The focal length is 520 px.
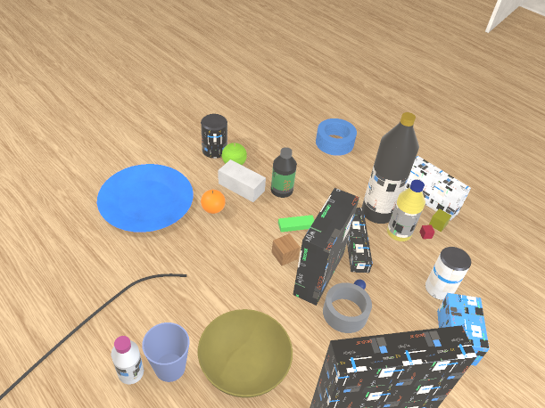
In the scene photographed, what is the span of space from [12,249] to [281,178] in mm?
690

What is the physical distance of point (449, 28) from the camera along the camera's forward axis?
83.43 inches

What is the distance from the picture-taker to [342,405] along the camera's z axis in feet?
2.86

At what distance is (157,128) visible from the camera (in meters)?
1.57

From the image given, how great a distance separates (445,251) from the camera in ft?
3.79

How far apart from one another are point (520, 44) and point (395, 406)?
5.502 feet

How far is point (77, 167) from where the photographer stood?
1.43 meters

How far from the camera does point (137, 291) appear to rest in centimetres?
116.6

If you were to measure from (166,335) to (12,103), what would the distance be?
3.398 ft

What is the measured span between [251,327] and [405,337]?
375 mm

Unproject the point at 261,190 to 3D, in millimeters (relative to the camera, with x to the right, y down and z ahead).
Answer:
(-29, -37, 1398)

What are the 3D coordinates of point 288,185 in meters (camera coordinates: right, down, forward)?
(0.042, -0.048, 1.378)

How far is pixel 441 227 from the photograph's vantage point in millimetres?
1349

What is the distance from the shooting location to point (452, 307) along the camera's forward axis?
43.74 inches

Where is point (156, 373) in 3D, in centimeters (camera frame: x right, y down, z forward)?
(-22.9, 33.6, 100.6)

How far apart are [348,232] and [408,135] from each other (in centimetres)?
25.5

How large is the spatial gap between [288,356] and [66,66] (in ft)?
4.33

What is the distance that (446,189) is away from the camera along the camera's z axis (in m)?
1.35
